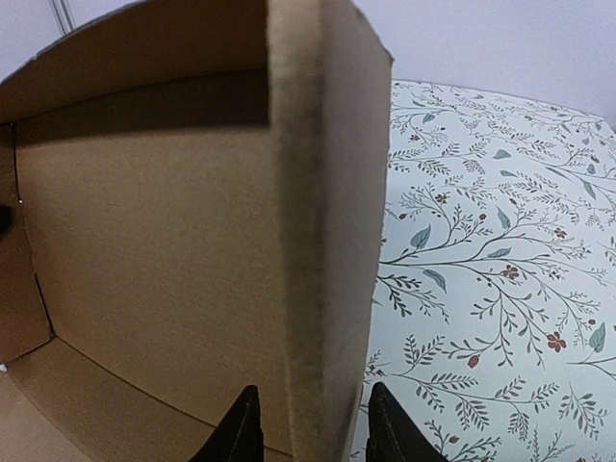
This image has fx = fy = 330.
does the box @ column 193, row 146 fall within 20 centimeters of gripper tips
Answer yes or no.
Yes.
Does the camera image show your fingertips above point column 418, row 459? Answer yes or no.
Yes.
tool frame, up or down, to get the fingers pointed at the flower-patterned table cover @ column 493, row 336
Down.
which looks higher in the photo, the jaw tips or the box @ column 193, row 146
The box @ column 193, row 146.
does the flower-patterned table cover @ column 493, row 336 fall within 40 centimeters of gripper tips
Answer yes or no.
Yes.
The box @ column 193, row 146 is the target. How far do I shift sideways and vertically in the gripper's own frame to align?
Left: 4.5 centimeters, then up: 6.6 centimeters.
